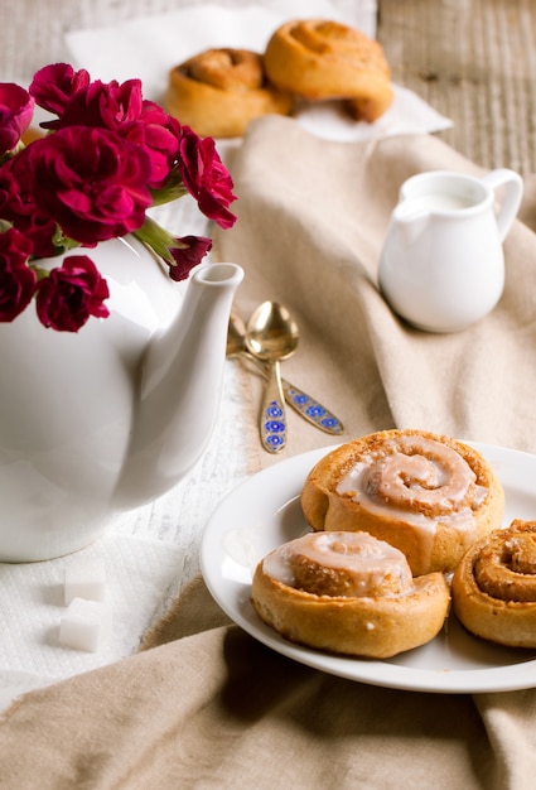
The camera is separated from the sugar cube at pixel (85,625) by 711 millimetres.
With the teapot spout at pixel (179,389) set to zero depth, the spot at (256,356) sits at 226 millimetres.
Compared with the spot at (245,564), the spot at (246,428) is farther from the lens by 150 millimetres.
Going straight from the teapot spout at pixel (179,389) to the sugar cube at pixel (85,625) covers 104 millimetres.
